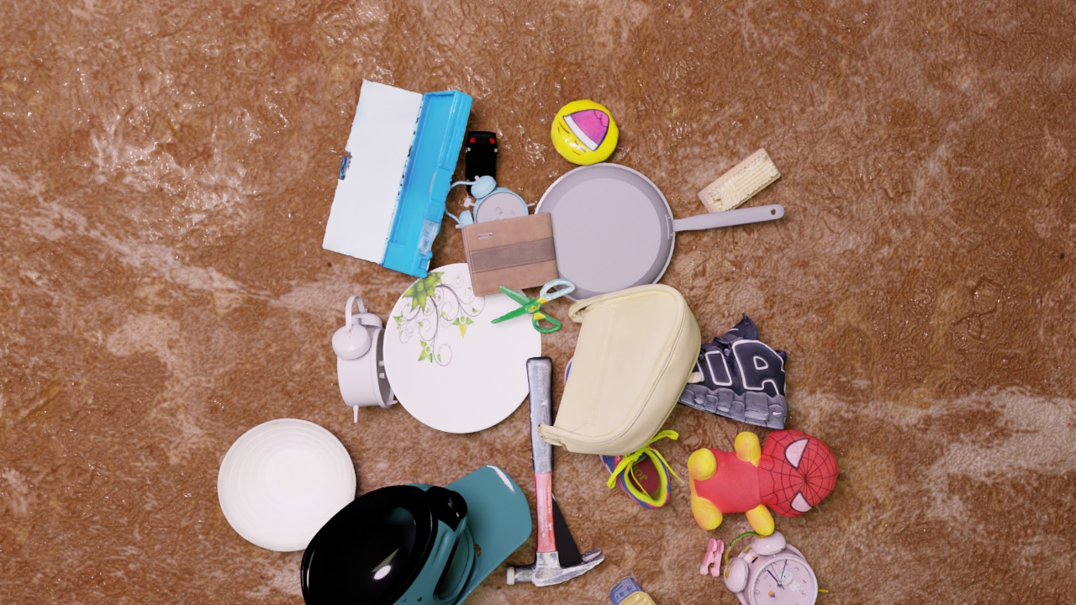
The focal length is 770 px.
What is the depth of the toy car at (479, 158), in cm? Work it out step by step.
Edge pixels: (473, 130), (473, 181)
Physical size across the view ~ 6.9 cm
Apparent size = 181 - 130 = 51 px
Depth = focal length * physical size / apparent size = 770 * 6.9 / 51 = 104.2 cm
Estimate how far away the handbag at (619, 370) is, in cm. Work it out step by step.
Edge pixels: (621, 290), (621, 455)
Physical size across the view ~ 21.7 cm
Apparent size = 455 - 290 = 165 px
Depth = focal length * physical size / apparent size = 770 * 21.7 / 165 = 101.3 cm
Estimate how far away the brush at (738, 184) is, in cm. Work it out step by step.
Edge pixels: (705, 208), (772, 160)
Physical size across the view ~ 11.7 cm
Apparent size = sqrt((772 - 705)**2 + (208 - 160)**2) = 82 px
Depth = focal length * physical size / apparent size = 770 * 11.7 / 82 = 109.9 cm
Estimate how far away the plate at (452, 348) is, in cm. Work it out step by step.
Edge pixels: (462, 262), (462, 433)
Physical size across the view ~ 23.4 cm
Apparent size = 433 - 262 = 171 px
Depth = focal length * physical size / apparent size = 770 * 23.4 / 171 = 105.4 cm
